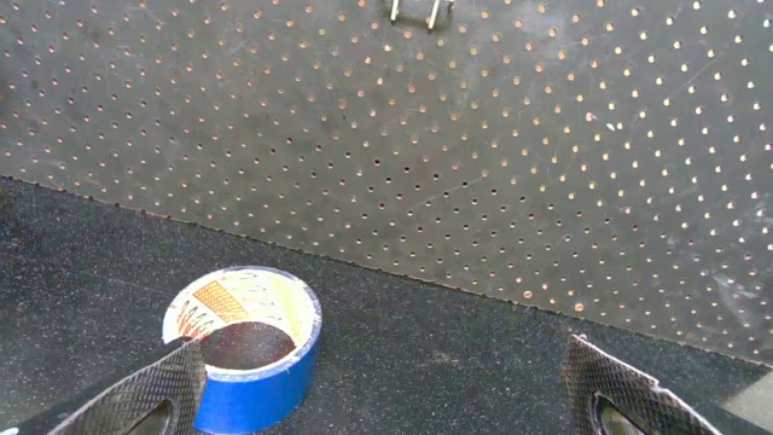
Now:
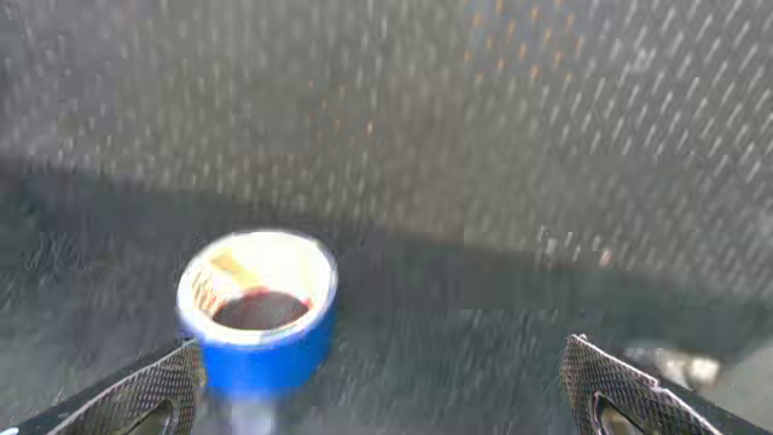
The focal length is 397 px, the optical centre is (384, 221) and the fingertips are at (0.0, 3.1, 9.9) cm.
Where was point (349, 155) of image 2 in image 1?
[337, 196]
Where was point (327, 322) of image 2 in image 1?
[310, 358]
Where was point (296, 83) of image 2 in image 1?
[293, 126]
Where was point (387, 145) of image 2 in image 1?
[374, 189]
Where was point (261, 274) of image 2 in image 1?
[245, 310]
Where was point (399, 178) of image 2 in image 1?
[383, 220]
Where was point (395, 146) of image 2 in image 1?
[382, 191]
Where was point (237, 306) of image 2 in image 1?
[220, 343]
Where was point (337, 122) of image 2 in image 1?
[328, 165]
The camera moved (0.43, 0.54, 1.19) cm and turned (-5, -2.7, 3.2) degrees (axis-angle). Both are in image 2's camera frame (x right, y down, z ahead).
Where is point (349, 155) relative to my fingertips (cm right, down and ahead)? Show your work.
Same point in image 1: (337, 196)
Lens distortion: small
With the camera's turn undone = (337, 196) rotated by (5, 2.7, -3.2) degrees = (353, 163)
Disparity in y = 163 - 155 = 8 px, too small to triangulate
Depth by eye ~ 34.1 cm
Right of the camera = (x - centre x) * depth / focal length = (349 - 384) * 34.1 / 397 = -3.0 cm
Down from the camera = (y - centre y) * depth / focal length = (155 - 221) * 34.1 / 397 = -5.7 cm
Offset = (right, down, depth) - fingertips = (-3.0, -5.7, 34.1) - (0.0, 3.1, 9.9) = (-3.0, -8.8, 24.2) cm
Is that point where the fingertips would close? no
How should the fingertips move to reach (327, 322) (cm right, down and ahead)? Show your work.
Same point in image 1: (310, 358)
Lens distortion: small, but the parallax is too slight for a reliable depth
Depth by eye ~ 23.1 cm
Right of the camera = (x - centre x) * depth / focal length = (327 - 384) * 23.1 / 397 = -3.3 cm
Down from the camera = (y - centre y) * depth / focal length = (322 - 221) * 23.1 / 397 = 5.9 cm
Offset = (right, down, depth) - fingertips = (-3.3, 5.9, 23.1) - (0.0, 3.1, 9.9) = (-3.3, 2.8, 13.2) cm
Is that point where the fingertips would close? no
